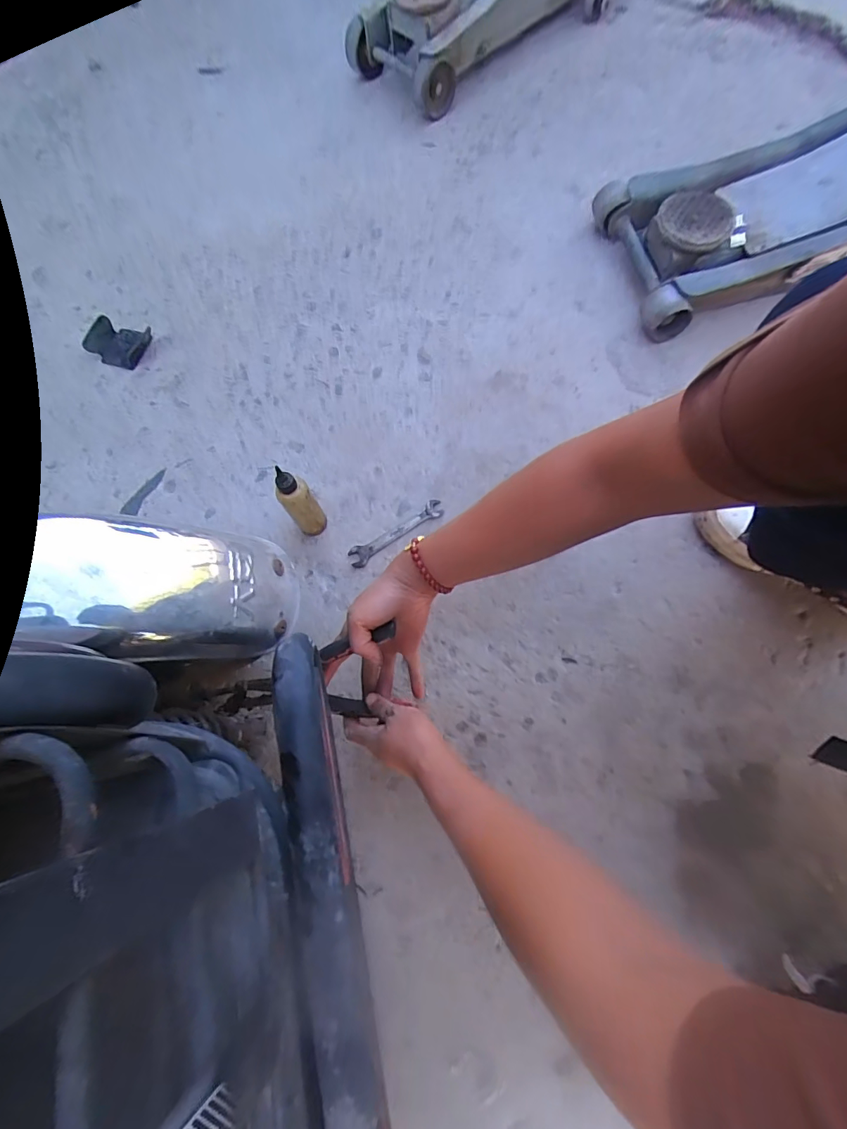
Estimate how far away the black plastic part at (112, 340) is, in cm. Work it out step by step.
Opposite edges: (85, 334), (146, 351)
Actual size across the line of sight ≈ 9.9 cm
Apparent size = √((146 - 85)² + (351 - 334)²) = 63 px
Focal length ≈ 470 px
Depth = focal length × actual size / apparent size = 470 × 9.9 / 63 = 73.9 cm
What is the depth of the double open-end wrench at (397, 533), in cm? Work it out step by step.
Opposite edges: (349, 562), (442, 507)
Actual size across the line of sight ≈ 14.9 cm
Apparent size = √((442 - 349)² + (562 - 507)²) = 108 px
Depth = focal length × actual size / apparent size = 470 × 14.9 / 108 = 64.8 cm
